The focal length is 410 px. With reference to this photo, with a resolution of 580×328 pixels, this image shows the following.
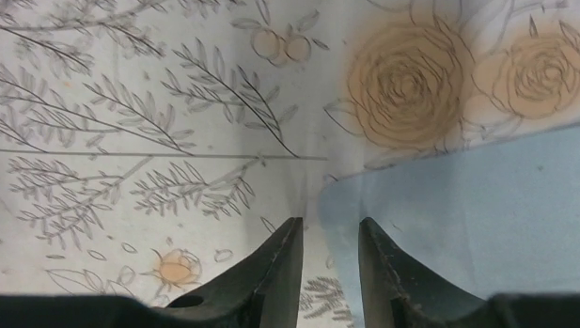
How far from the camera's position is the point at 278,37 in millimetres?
132

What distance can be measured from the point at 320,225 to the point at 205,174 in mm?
47

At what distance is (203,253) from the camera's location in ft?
0.548

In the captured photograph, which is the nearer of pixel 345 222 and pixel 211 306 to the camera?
pixel 211 306

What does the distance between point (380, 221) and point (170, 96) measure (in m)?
0.087

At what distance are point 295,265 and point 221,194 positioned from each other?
0.046 metres

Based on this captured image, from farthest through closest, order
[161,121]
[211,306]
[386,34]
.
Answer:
[161,121]
[386,34]
[211,306]

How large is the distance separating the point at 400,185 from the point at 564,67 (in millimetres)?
64

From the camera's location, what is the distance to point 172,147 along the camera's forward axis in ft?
0.499

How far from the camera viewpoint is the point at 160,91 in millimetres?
145

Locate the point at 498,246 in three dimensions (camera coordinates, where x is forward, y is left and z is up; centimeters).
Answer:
(14.4, -7.8, -3.1)

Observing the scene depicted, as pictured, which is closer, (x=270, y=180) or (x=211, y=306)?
(x=211, y=306)

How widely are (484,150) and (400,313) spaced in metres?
0.088

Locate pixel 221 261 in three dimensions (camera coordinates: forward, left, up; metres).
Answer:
(0.167, 0.027, -0.040)

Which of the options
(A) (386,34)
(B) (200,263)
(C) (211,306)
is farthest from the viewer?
(B) (200,263)

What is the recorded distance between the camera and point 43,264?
0.600 feet

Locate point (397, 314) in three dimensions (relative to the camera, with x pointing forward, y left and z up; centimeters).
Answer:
(6.4, -1.8, -2.5)

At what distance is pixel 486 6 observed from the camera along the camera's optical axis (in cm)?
11.7

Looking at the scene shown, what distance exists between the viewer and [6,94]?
156 mm

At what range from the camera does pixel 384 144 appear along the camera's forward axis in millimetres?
138

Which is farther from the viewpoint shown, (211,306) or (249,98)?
(249,98)

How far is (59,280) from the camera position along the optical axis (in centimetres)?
18.5

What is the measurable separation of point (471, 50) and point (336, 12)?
44mm
